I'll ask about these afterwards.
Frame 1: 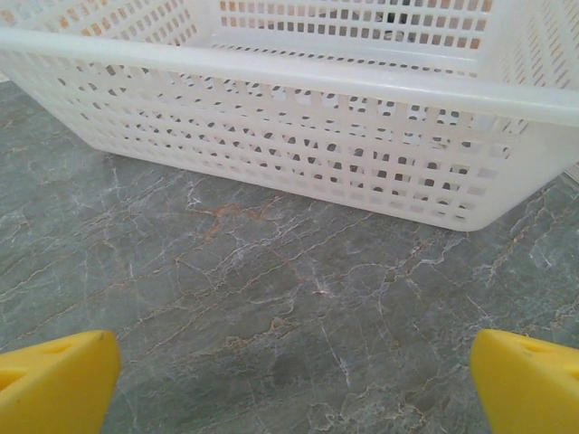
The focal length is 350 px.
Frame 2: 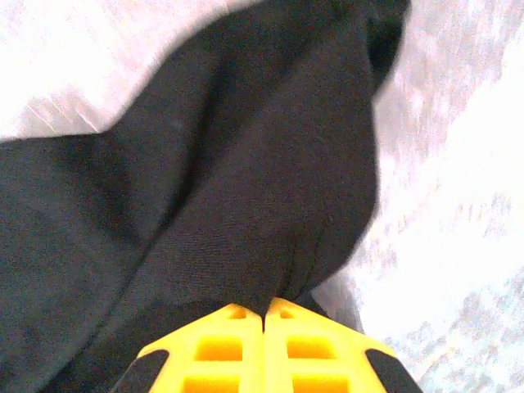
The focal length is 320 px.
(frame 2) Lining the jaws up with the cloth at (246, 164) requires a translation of 0.7 cm to the left and 3.2 cm up.
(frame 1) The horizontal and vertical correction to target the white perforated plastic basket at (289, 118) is 0.2 cm to the left and 4.3 cm up.
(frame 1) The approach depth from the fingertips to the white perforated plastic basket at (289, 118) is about 8.6 cm.
